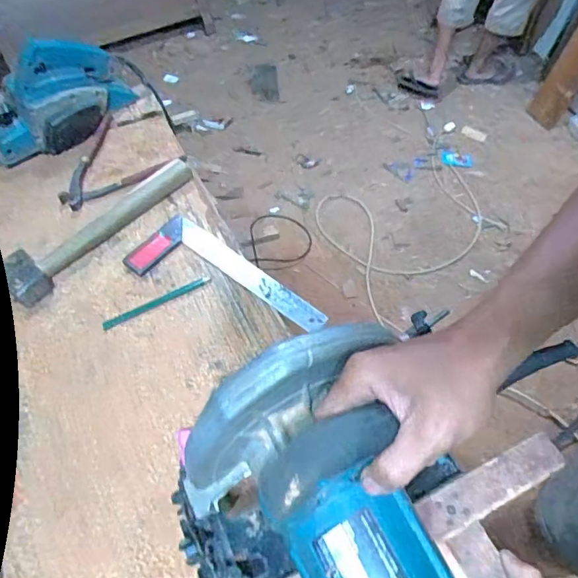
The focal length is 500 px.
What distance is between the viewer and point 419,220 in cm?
175.9

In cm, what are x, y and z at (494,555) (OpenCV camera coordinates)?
(17.6, 22.8, 43.7)

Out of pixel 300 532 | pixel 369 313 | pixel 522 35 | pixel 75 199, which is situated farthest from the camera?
pixel 522 35

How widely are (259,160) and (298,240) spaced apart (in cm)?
57.1

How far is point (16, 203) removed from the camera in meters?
0.892

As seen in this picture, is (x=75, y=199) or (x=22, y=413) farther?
(x=75, y=199)

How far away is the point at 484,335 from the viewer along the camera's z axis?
1.048 feet

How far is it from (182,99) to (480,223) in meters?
1.673

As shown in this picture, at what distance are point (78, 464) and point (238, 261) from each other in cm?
34.6

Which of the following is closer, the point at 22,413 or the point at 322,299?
the point at 22,413

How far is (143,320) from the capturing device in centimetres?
72.6

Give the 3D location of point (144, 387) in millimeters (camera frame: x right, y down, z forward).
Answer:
(-192, 131, 670)

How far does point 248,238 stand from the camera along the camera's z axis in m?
1.766

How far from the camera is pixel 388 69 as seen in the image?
8.327ft

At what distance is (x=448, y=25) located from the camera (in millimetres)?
2257

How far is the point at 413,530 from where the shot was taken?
0.353m

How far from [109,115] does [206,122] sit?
1.392 m

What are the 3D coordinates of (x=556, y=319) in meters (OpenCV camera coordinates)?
(0.168, 0.019, 0.316)

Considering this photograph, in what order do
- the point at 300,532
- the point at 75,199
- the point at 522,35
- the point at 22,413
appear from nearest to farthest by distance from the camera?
the point at 300,532 < the point at 22,413 < the point at 75,199 < the point at 522,35

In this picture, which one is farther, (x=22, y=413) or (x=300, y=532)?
(x=22, y=413)

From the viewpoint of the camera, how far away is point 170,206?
2.756ft

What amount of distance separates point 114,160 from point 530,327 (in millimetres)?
820

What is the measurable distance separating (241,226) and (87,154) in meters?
0.922
